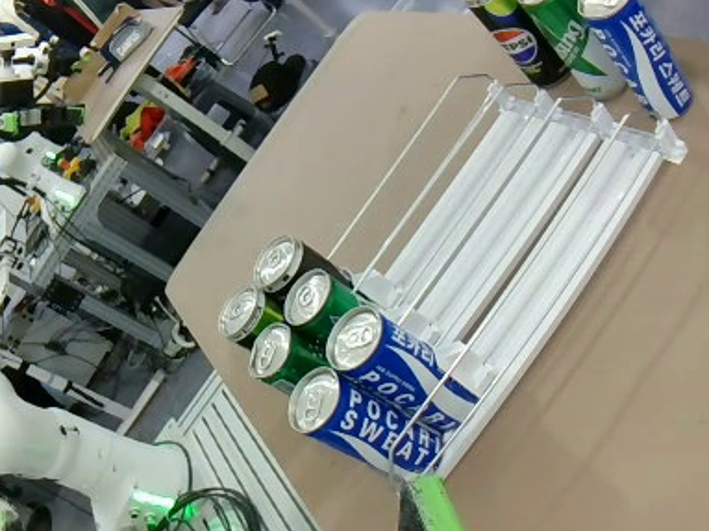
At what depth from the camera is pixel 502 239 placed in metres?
0.628

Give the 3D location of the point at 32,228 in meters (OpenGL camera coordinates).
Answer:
(-1.318, 0.171, -2.555)

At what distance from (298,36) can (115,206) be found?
1.364 metres

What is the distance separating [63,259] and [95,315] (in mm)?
292

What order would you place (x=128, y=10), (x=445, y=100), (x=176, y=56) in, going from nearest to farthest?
(x=445, y=100), (x=128, y=10), (x=176, y=56)

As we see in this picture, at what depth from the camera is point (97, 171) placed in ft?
7.870

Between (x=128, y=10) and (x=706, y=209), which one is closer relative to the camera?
(x=706, y=209)

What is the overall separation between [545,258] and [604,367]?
0.120 metres

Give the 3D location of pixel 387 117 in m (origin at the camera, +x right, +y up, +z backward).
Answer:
(0.047, 0.197, -0.886)

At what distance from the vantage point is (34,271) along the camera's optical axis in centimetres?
251.3

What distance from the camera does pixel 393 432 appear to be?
1.647ft

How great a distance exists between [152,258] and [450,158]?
2.164 metres

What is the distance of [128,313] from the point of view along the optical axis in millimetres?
2826

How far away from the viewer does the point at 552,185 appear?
2.019 ft

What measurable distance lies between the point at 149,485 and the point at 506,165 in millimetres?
723

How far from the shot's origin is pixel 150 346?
2925 mm

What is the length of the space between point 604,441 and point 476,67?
50.2cm

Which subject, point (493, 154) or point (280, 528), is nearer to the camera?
point (493, 154)

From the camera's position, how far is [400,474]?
52.2cm

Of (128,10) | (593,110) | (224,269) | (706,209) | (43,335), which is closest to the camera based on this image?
(706,209)

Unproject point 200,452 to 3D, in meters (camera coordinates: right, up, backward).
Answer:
(-0.247, -0.304, -1.047)

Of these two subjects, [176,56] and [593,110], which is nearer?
[593,110]

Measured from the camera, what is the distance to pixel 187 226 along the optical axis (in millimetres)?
3052
